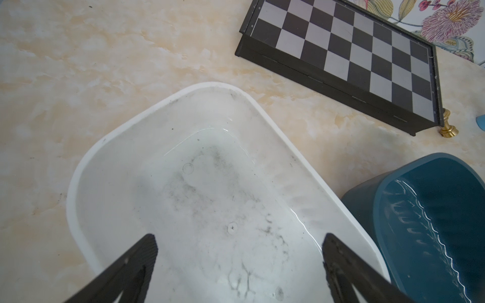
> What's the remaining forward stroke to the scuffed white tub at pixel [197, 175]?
Approximately 9.8cm
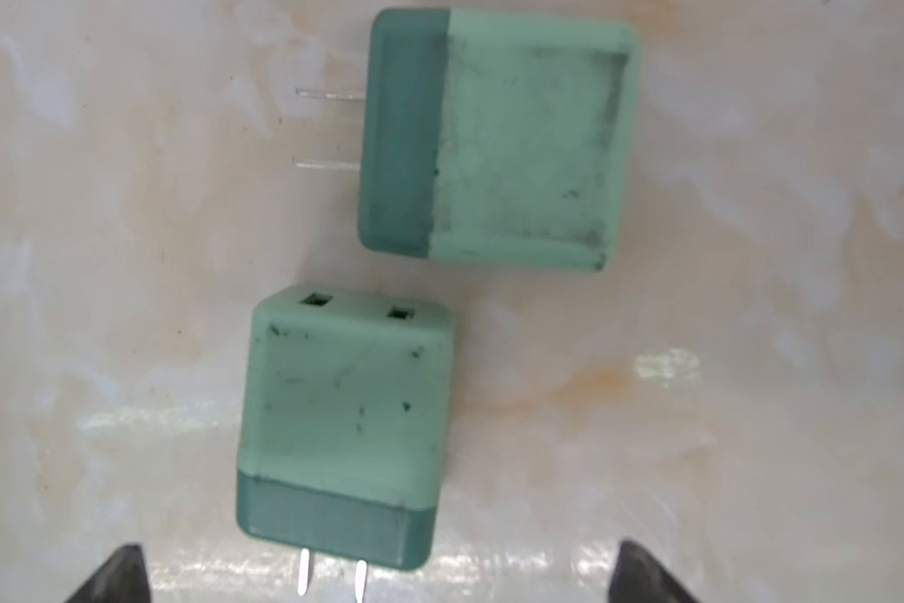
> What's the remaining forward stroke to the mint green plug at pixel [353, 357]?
Approximately 2.9cm
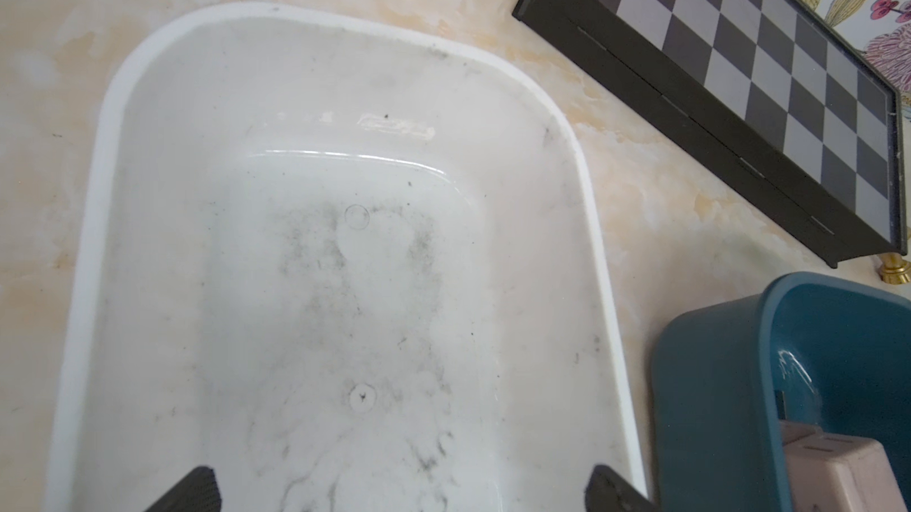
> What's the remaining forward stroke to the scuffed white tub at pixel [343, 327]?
Approximately 8.1cm
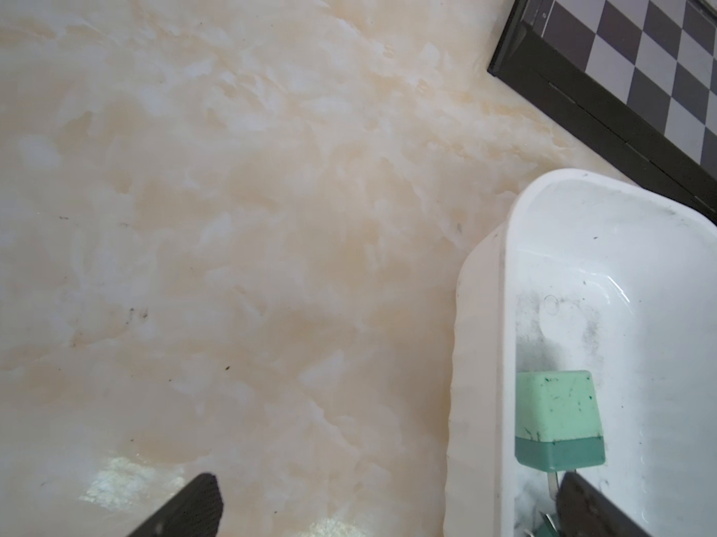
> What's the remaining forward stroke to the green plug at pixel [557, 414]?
Approximately 5.9cm
